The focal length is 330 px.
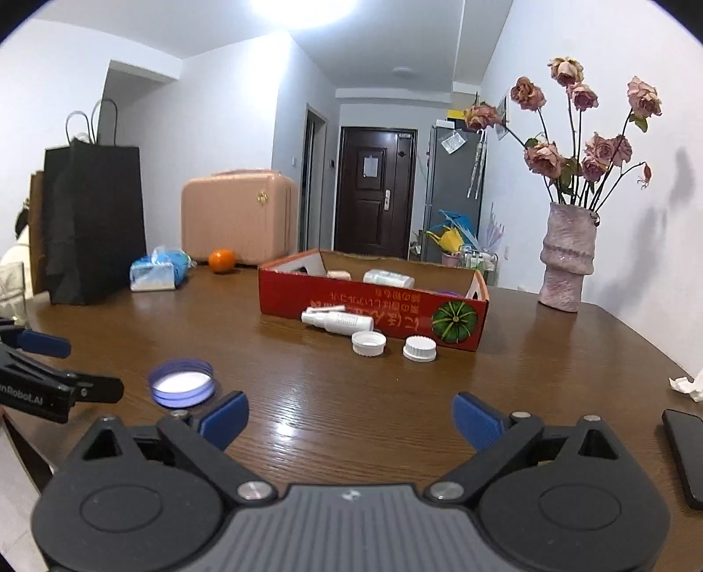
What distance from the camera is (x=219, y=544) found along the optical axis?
4.0 centimetres

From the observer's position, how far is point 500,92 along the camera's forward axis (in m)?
1.986

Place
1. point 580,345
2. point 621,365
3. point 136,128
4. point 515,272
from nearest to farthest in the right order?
point 621,365 < point 580,345 < point 515,272 < point 136,128

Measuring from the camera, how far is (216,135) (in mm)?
2699

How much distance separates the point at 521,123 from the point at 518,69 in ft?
1.409

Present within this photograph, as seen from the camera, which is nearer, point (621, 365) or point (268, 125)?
point (621, 365)

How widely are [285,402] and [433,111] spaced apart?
508.1cm

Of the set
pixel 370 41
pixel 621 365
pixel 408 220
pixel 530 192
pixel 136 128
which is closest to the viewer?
pixel 621 365

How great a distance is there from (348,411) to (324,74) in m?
4.593

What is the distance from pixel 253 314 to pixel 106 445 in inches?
16.76

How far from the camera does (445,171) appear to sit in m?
2.884

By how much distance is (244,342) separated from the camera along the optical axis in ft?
1.286

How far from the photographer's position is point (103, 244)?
509 mm

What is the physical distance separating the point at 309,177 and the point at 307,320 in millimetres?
3975

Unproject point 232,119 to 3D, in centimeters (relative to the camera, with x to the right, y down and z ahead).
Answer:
(-118.5, -194.5, 262.2)

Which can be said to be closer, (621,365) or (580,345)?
(621,365)

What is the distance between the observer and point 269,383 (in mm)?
309

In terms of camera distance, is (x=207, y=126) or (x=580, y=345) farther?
(x=207, y=126)

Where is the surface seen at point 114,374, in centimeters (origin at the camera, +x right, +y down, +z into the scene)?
(-26.0, 6.2, 28.3)

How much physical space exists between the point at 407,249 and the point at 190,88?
378.6cm

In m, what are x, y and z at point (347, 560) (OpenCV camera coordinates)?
(-0.001, 0.036, 0.039)

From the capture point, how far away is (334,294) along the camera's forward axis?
1.439 ft

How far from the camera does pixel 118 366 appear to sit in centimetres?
29.7
